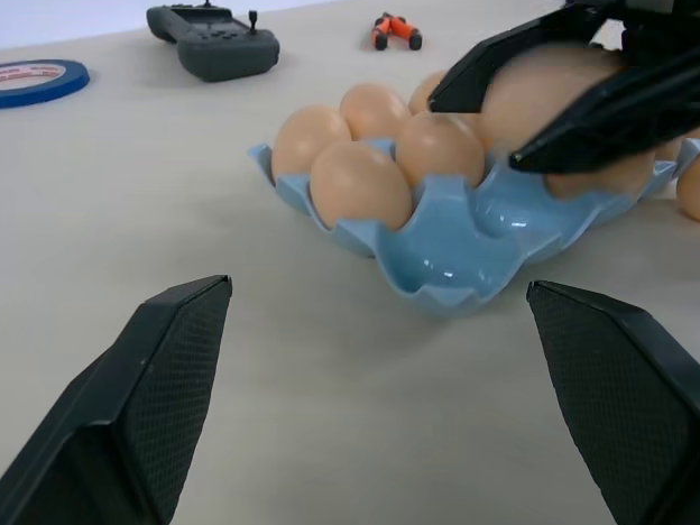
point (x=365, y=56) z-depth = 46 centimeters.
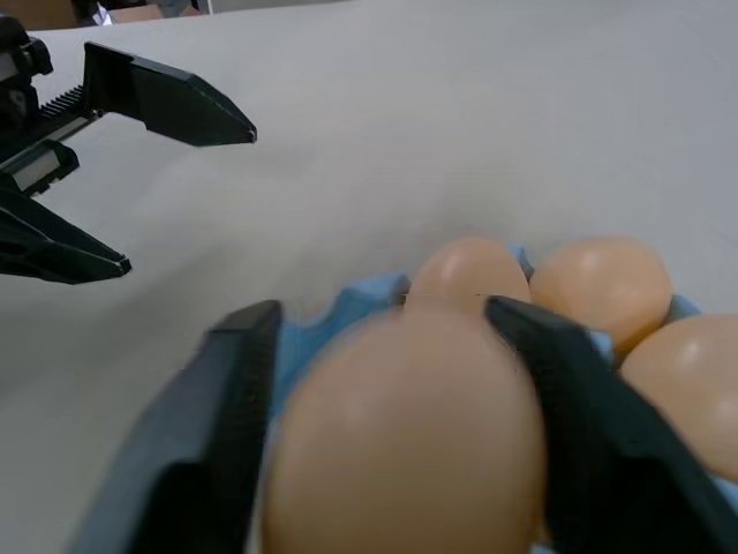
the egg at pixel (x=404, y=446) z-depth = 6 centimeters.
